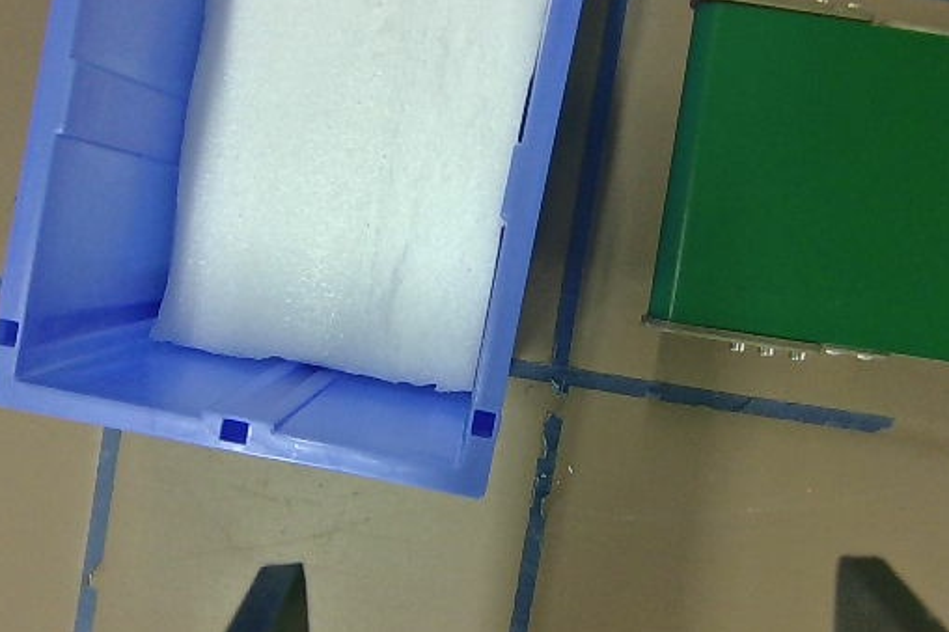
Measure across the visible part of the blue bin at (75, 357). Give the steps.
Real span: about 19.9 cm
Edge pixels: (42, 71), (547, 160)
Span in pixels = sqrt((547 - 42)^2 + (160 - 71)^2) = 513 px
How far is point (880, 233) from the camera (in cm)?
39.9
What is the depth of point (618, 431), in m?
0.473
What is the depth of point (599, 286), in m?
0.470
